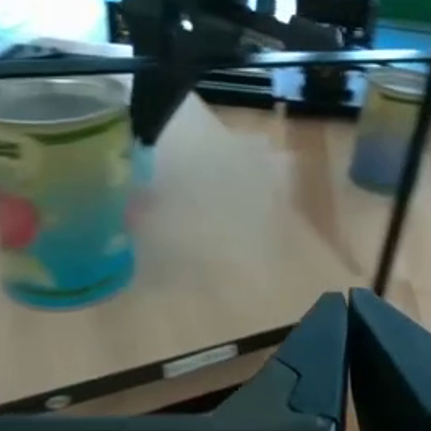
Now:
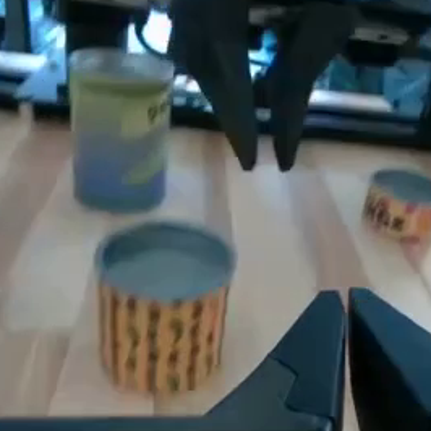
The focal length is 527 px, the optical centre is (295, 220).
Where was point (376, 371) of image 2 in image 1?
on the gripper
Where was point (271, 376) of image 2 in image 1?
on the gripper
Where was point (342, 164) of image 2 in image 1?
out of view
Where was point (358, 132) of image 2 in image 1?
out of view
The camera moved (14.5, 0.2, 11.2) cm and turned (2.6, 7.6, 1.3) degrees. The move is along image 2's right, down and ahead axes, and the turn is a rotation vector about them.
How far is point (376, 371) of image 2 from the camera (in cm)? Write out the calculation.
In image 1: it moves with the camera, so can't triangulate
Depth by eye ≈ 8.0 cm
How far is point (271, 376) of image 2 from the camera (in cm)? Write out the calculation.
In image 1: it moves with the camera, so can't triangulate
Depth by eye ≈ 6.8 cm
